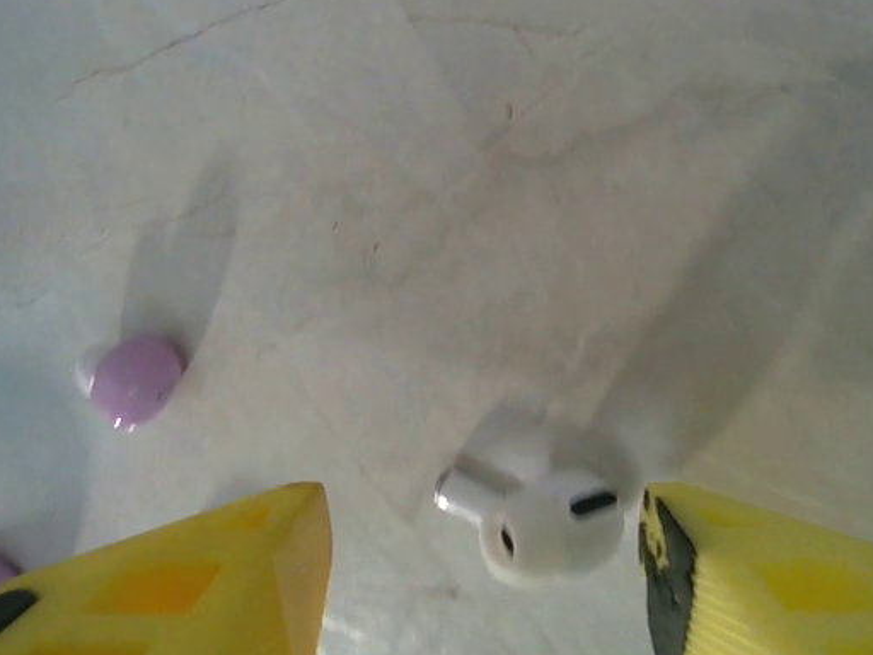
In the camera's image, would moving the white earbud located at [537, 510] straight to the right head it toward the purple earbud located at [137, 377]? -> no
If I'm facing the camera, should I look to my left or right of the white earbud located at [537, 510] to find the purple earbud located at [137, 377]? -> right
